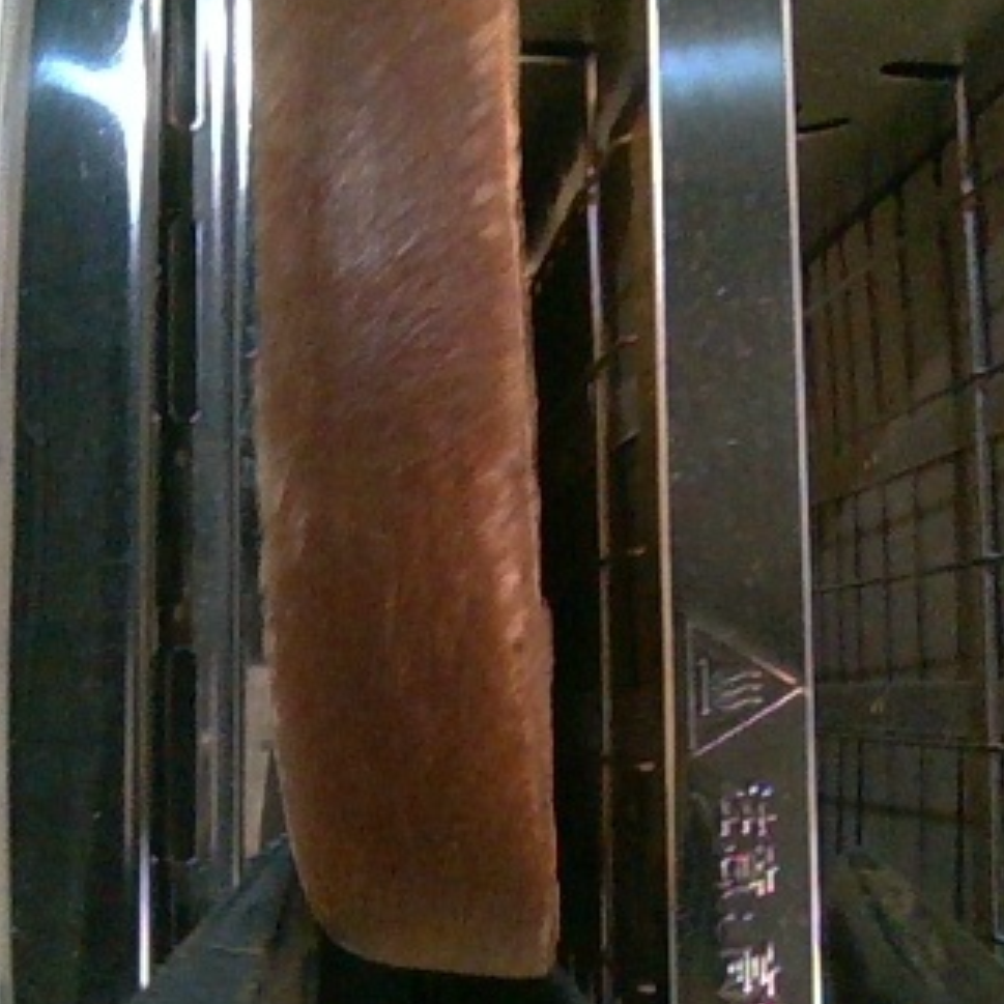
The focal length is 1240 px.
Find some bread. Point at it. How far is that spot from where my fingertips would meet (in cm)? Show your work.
Where the fingertips would meet: pixel (572, 888), depth ≈ 10.0 cm
Bread: pixel (396, 411), depth ≈ 8.3 cm
Forward = object depth - fingertip depth = 8.3 - 10.0 = -1.7 cm
Right of the fingertips ≈ -1.3 cm
Down from the fingertips ≈ -3.6 cm
Total distance = √(forward² + right² + down²) = √((-1.7)² + (-1.3)² + (-3.6)²) = 4.2 cm
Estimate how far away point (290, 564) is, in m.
0.086
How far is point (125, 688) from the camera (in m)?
0.127
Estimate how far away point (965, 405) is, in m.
0.169
